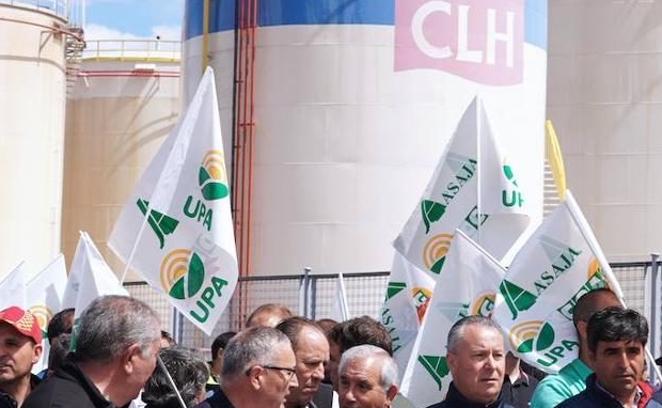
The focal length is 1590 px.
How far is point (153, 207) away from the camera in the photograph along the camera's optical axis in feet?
34.1

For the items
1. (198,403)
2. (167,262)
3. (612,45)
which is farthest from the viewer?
(612,45)

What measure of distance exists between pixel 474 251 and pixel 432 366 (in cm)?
85

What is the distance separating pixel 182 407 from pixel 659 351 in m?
7.26

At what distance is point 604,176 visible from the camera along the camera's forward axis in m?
25.6

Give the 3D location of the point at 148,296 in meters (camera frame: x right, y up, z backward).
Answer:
(-2.59, -1.32, -22.99)

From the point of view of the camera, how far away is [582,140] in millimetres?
25818

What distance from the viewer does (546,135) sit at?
76.0 feet

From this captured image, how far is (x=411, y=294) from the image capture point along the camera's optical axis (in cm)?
1154

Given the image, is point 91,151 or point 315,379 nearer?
point 315,379

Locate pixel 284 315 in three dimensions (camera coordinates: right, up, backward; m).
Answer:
(-0.29, -0.70, -10.09)

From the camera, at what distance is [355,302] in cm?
1819

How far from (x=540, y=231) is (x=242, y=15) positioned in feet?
40.4

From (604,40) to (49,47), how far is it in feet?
37.1

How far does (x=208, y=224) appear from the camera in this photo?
10384 mm

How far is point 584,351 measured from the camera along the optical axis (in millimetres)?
8040

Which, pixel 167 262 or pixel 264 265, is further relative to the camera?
pixel 264 265

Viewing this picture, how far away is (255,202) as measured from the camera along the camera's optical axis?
67.7 feet

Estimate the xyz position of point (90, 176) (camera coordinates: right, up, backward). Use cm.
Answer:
(-520, 59, -3507)

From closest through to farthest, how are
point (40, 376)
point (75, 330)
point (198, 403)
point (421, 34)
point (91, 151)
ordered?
1. point (75, 330)
2. point (198, 403)
3. point (40, 376)
4. point (421, 34)
5. point (91, 151)

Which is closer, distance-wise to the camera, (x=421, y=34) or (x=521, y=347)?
(x=521, y=347)

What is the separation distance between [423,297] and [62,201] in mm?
24010

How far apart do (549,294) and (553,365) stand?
1.29 feet
